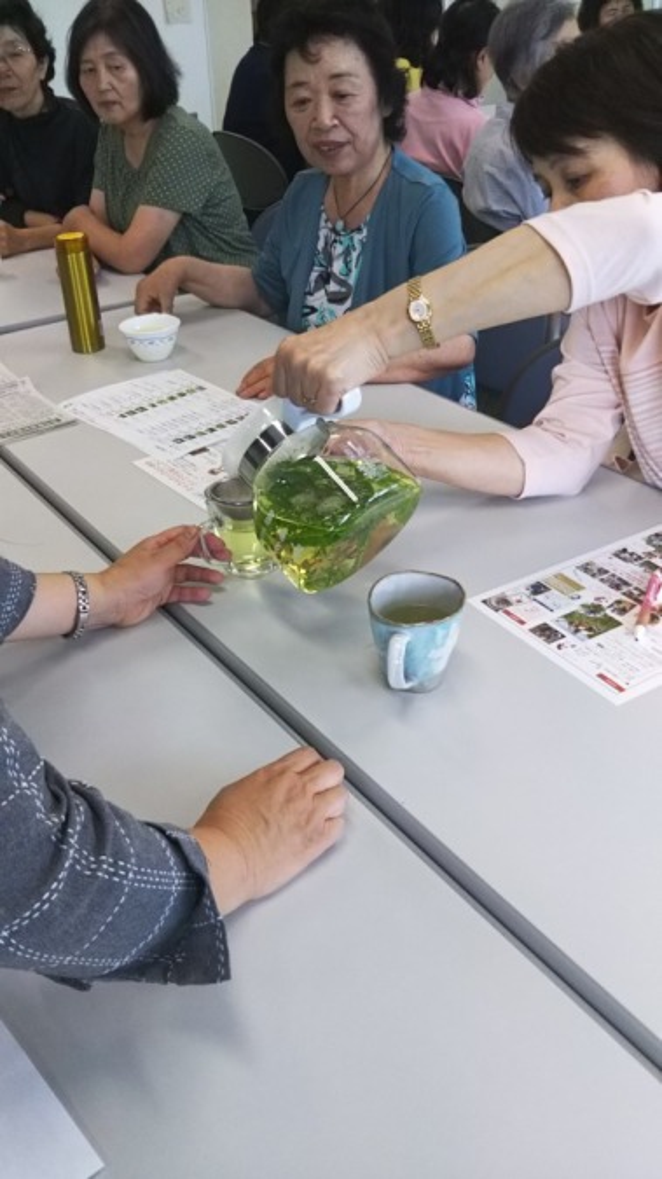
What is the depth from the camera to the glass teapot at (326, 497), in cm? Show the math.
Opposite edges: (269, 559), (391, 450)
Actual size across the line of sight ≈ 15.2 cm
Size in the image = √((391 - 269)² + (559 - 450)²) = 164 px
Focal length ≈ 970 px
Distance = focal length × actual size / size in the image = 970 × 15.2 / 164 = 89.9 cm
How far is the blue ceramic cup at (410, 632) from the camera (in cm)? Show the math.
Opposite edges: (416, 571), (416, 693)
Actual size across the line of sight ≈ 10.7 cm
Size in the image = 693 - 571 = 122 px
Distance = focal length × actual size / size in the image = 970 × 10.7 / 122 = 85.1 cm
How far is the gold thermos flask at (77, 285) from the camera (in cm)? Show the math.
Opposite edges: (70, 232), (88, 354)
Actual size across the line of sight ≈ 21.5 cm
Size in the image = √((88 - 70)² + (354 - 232)²) = 123 px
Distance = focal length × actual size / size in the image = 970 × 21.5 / 123 = 169.6 cm
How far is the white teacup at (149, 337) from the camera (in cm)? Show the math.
Opposite edges: (119, 328), (179, 328)
Actual size across the line of sight ≈ 10.3 cm
Size in the image = 179 - 119 = 60 px
Distance = focal length × actual size / size in the image = 970 × 10.3 / 60 = 166.5 cm
